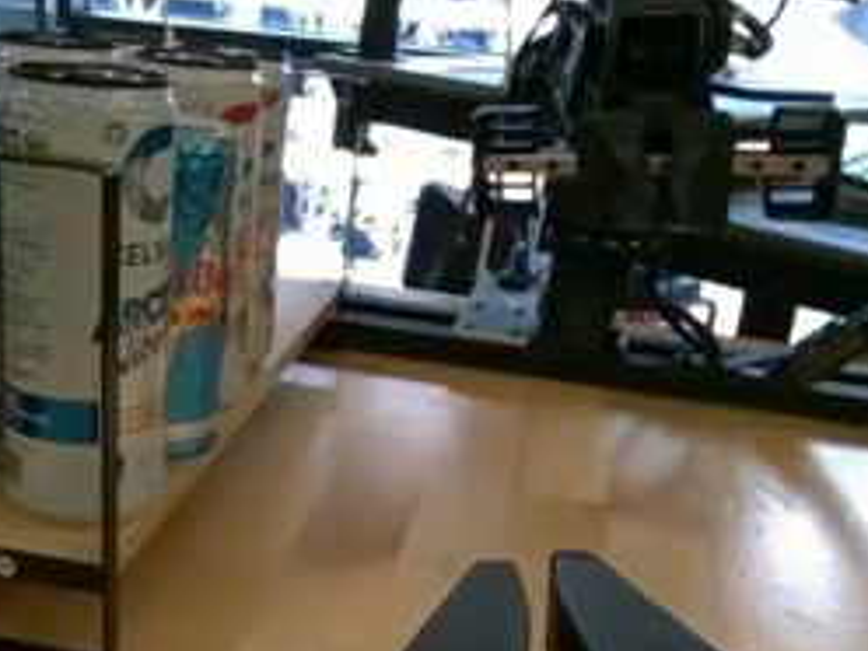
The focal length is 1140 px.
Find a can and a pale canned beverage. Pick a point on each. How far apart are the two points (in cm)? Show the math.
Can: pixel (85, 110), depth ≈ 34.7 cm
Pale canned beverage: pixel (201, 134), depth ≈ 40.4 cm
Gap in the image plane ≈ 2.6 cm
Depth gap = 40.4 - 34.7 = 5.7 cm
Distance = sqrt(gap in the image plane^2 + depth gap^2) = sqrt(2.6^2 + 5.7^2) = 6.3 cm
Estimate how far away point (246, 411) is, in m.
0.541
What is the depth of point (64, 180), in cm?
35.2
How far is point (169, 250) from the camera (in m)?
0.383
